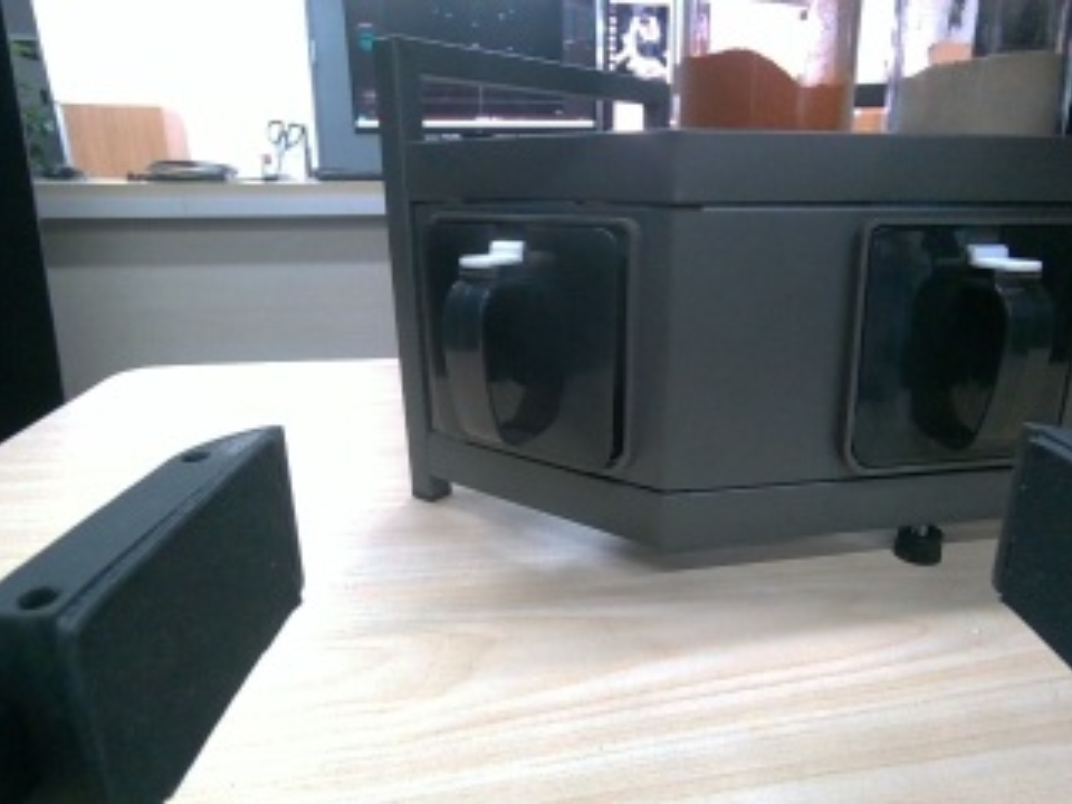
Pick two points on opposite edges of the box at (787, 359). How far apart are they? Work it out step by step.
Actual size ≈ 13.6 cm
Opposite edges: (765, 536), (815, 134)
Size in the image = √((815 - 765)² + (536 - 134)²) = 405 px
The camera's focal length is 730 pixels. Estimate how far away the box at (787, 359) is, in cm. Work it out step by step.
Distance = focal length · actual size / size in the image = 730 · 13.6 / 405 = 24.5 cm
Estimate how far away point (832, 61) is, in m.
0.27
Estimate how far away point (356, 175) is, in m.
1.68
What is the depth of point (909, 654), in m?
0.22
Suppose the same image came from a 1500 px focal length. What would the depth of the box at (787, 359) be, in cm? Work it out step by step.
Distance = focal length · actual size / size in the image = 1500 · 13.6 / 405 = 50.4 cm
